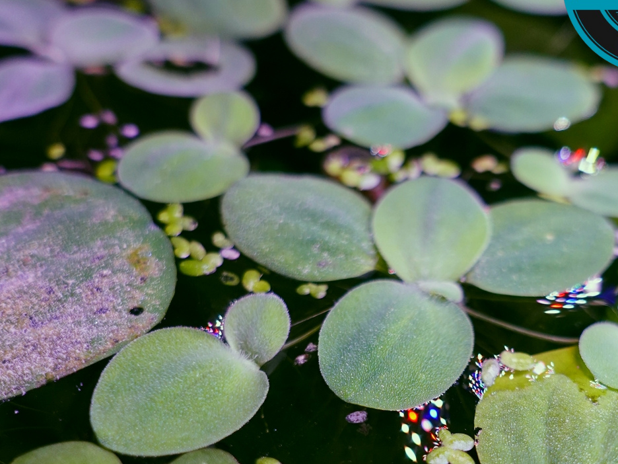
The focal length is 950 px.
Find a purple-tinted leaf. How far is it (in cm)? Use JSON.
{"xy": [198, 65], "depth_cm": 12.4}
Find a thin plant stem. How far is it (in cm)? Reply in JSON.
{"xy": [519, 328], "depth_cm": 9.8}
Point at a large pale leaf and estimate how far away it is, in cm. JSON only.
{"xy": [602, 463], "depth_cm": 8.7}
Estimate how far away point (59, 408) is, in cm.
8.9
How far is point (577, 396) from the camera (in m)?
0.091
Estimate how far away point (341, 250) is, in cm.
10.1
